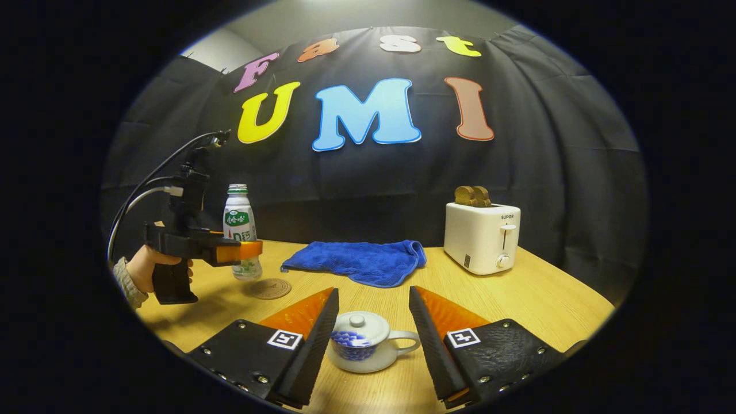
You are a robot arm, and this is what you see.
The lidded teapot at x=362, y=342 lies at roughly 115 millimeters from the camera.
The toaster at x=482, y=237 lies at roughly 323 millimeters from the camera.
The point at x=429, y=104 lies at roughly 517 millimeters from the camera.
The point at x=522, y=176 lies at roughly 484 millimeters from the camera.
